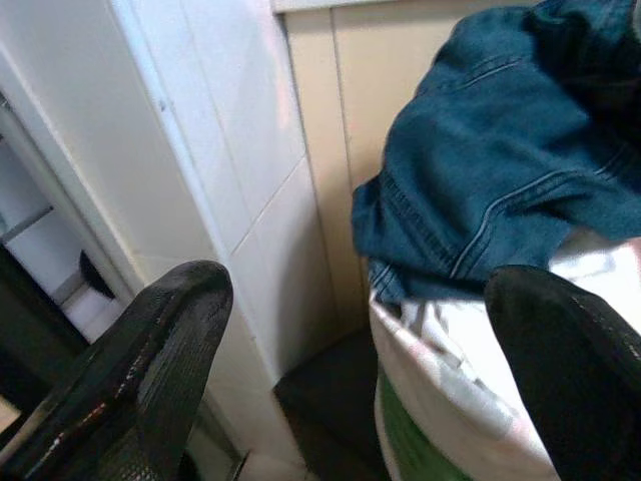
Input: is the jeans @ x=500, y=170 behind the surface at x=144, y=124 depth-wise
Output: no
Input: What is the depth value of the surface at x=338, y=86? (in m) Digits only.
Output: 0.494
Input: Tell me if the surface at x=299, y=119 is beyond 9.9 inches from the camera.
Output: yes
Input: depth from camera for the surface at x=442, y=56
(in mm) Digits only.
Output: 316
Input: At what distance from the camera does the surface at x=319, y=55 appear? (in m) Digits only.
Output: 0.472
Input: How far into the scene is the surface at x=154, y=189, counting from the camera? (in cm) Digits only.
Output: 38.7
